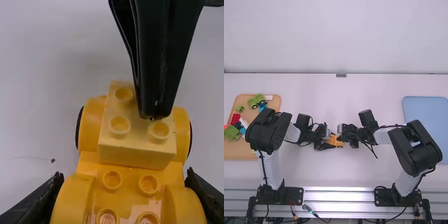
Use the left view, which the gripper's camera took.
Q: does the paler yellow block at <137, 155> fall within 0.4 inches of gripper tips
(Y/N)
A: N
